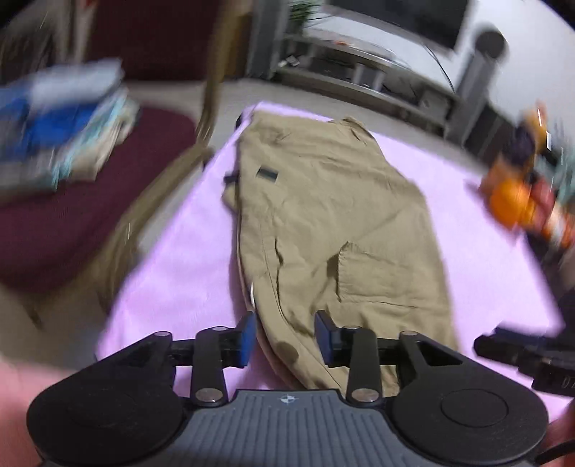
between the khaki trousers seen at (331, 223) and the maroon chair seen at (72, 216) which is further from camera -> The khaki trousers
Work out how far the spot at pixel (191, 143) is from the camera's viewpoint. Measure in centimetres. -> About 36.7cm
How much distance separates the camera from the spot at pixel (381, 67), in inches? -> About 68.4in
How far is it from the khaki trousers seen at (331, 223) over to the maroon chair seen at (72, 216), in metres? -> About 0.275m
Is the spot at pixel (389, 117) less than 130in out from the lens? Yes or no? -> Yes
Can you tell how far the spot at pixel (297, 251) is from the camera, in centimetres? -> About 26.2cm
